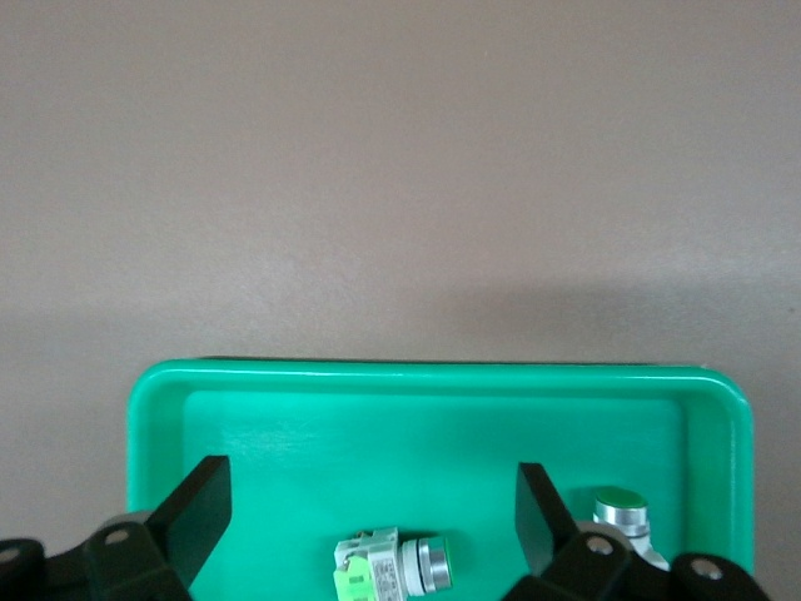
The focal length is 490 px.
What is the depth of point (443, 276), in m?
0.283
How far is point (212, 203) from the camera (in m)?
0.292
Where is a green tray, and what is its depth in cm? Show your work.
Position in the image: (343, 450)
Edge pixels: (129, 480), (752, 480)
Apparent size = 752 - 129 = 623 px
Real size ≈ 33.3 cm
Depth = focal length × real size / apparent size = 490 × 33.3 / 623 = 26.2 cm
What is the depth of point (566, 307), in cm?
27.9
